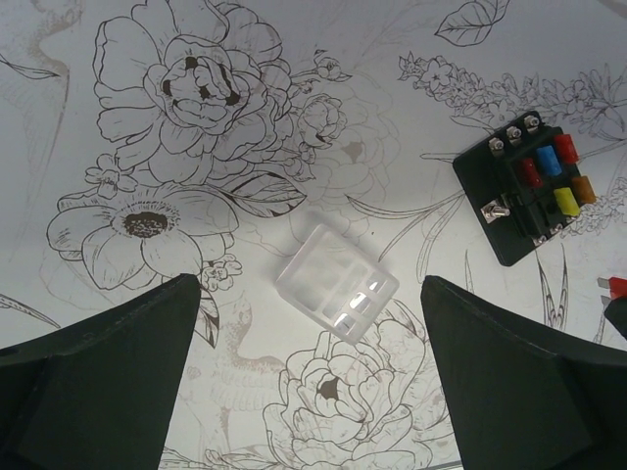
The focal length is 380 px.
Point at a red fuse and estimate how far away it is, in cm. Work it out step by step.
Pixel: (564, 146)
Edge pixels: (561, 134), (570, 163)
Size in the image = sqrt((570 - 561)^2 + (163 - 134)^2) = 30 px
Real size ≈ 1.9 cm
Distance from the camera = focal length * real size / size in the image = 380 * 1.9 / 30 = 24.1 cm
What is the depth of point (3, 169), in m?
0.197
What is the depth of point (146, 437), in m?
0.104
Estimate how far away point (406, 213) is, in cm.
24.8
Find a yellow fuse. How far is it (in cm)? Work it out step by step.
Pixel: (566, 203)
Edge pixels: (560, 188), (573, 215)
Size in the image = sqrt((573 - 560)^2 + (215 - 188)^2) = 30 px
Real size ≈ 2.0 cm
Distance from the camera = focal length * real size / size in the image = 380 * 2.0 / 30 = 25.3 cm
